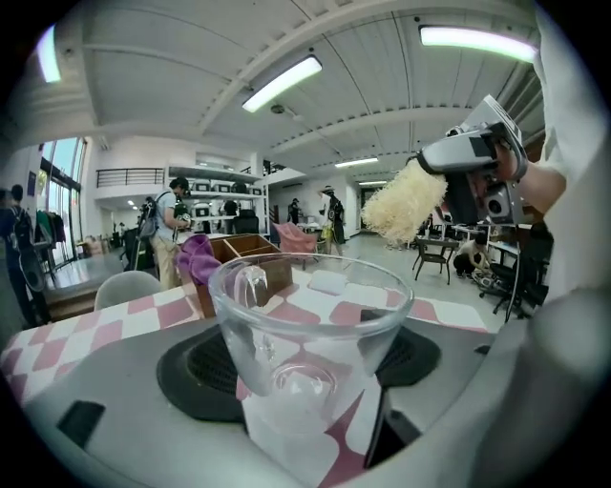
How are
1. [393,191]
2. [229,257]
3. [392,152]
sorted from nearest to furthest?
[393,191] < [229,257] < [392,152]

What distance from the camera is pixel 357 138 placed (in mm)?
2879

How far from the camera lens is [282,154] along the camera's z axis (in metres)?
3.590

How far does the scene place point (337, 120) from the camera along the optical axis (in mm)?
2277

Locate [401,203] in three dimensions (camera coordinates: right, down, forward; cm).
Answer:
(6.9, -2.9, 9.1)

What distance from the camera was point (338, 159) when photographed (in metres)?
4.185

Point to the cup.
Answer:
(305, 328)

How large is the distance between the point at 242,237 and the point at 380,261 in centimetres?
312.9

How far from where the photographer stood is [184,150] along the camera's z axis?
4840 mm

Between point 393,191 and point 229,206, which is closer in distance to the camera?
point 393,191

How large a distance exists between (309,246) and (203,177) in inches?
94.94

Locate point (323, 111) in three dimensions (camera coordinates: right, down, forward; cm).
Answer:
(30.7, -237.6, 204.5)

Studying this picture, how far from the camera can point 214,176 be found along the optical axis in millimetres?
2337

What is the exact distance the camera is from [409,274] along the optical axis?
2.180 meters

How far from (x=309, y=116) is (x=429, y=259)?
130.91 inches

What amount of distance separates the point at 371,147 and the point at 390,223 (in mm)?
4392

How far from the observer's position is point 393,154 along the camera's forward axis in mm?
3436

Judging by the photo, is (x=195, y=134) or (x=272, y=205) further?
(x=272, y=205)

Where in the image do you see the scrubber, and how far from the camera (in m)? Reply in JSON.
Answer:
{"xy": [403, 202], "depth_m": 0.091}
